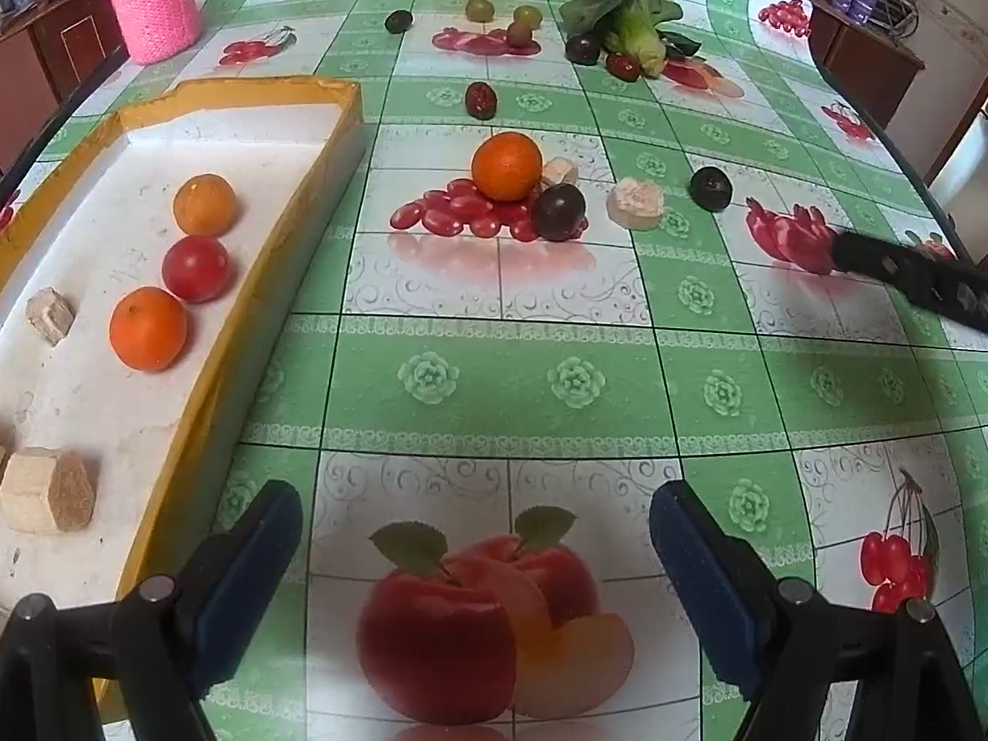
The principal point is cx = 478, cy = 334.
1. I need the 3D location of the pale chunk in the camera's coordinate frame (x right, y down, z forward). What is it in cm?
(8.0, -7.3, 22.9)
2. What is the position of the dark plum expressed in the camera frame? Axes: x right, y down, z forward. Answer in cm.
(3.9, -6.3, 21.6)
3. Give the position of the leafy green vegetable in the camera frame (x right, y down, z forward), in cm.
(12.6, -26.4, 31.8)
4. What is the camera-relative position of the red date, in cm, with the axes x right, y down, z forward?
(0.4, -15.1, 27.1)
